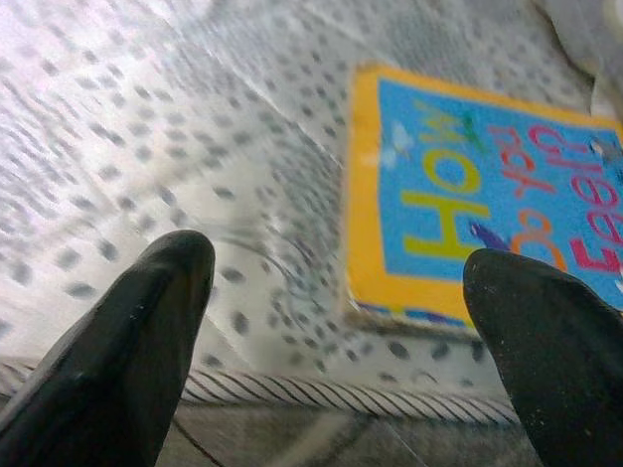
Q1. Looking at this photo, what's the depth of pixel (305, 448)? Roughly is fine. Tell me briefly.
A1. 13 cm from the camera.

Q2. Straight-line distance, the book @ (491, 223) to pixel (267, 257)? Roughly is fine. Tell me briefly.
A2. Straight line: 10 cm.

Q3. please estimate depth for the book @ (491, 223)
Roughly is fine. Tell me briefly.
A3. Looks like 18 cm.

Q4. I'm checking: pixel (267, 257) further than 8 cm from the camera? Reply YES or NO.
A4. YES

